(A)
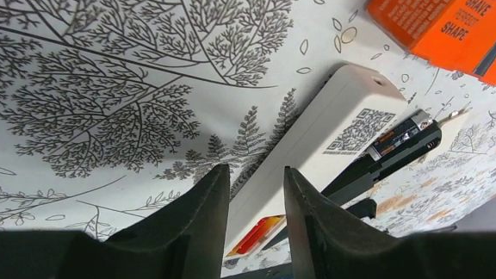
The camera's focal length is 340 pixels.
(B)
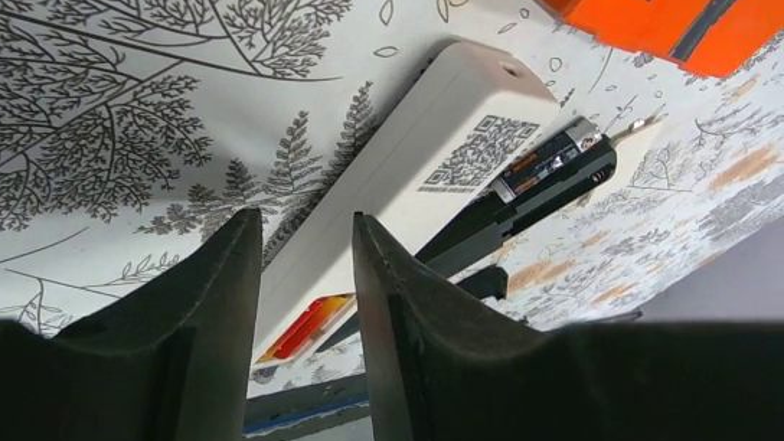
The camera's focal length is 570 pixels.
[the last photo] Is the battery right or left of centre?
right

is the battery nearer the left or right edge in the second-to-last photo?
right

